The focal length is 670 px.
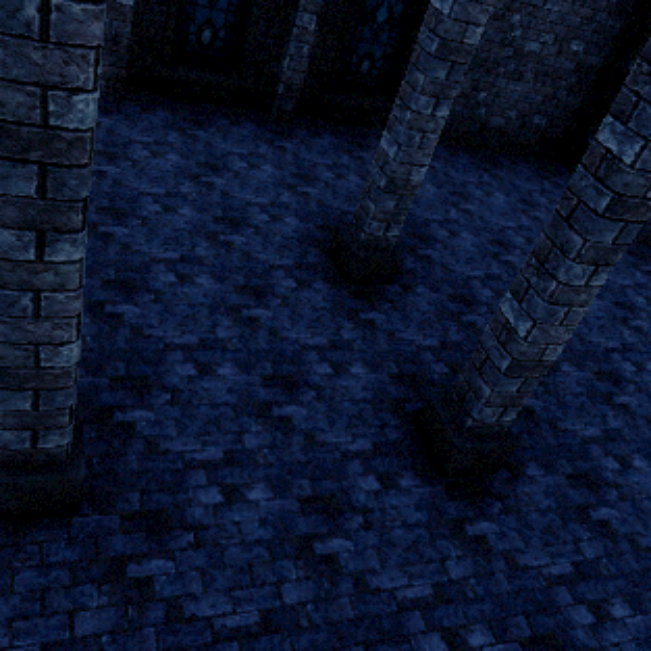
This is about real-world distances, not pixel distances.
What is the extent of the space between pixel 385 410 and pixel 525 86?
9.00 metres

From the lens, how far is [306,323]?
779cm

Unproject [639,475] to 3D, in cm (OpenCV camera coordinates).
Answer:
(347, 165, 743)

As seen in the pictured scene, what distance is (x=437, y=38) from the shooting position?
686 centimetres

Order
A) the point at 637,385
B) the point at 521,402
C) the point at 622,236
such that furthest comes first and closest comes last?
the point at 637,385
the point at 521,402
the point at 622,236

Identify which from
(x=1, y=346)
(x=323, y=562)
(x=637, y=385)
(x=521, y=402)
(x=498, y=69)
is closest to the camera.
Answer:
(x=1, y=346)

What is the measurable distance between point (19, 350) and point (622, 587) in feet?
18.1

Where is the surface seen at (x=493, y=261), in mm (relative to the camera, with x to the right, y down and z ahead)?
(2600, -1004, 10292)

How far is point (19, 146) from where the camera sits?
3.21 meters

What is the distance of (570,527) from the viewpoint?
6.55 metres

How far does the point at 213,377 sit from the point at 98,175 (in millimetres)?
3919

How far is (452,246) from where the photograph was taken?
10.3 metres

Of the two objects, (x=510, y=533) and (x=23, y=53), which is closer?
(x=23, y=53)

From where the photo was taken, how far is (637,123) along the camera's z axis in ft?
14.9

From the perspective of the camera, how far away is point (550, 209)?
12.5 meters

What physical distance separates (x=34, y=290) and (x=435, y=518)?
4.08 metres

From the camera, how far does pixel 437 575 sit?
5697mm

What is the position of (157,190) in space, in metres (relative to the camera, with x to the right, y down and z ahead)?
(-2.32, -1.86, 9.09)

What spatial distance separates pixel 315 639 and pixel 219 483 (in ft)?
4.92

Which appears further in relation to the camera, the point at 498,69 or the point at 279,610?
the point at 498,69

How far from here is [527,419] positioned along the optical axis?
7613mm

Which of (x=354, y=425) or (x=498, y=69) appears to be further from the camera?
(x=498, y=69)

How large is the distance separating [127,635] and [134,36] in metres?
9.26
